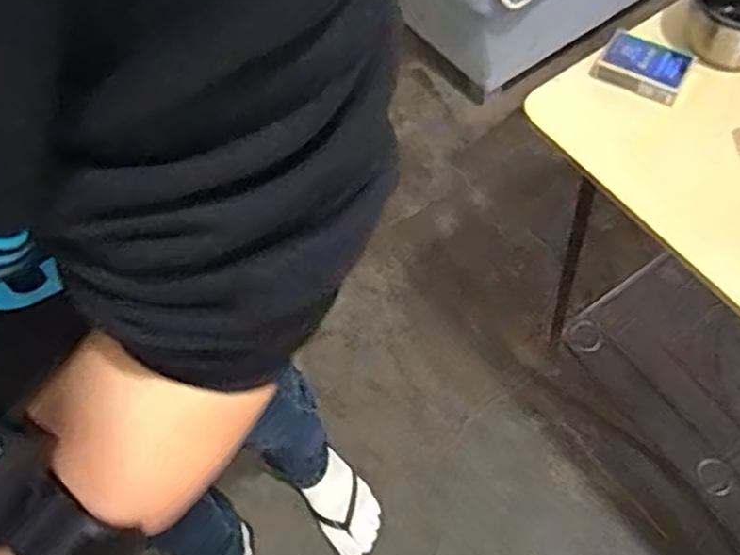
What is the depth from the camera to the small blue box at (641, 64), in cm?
70.9
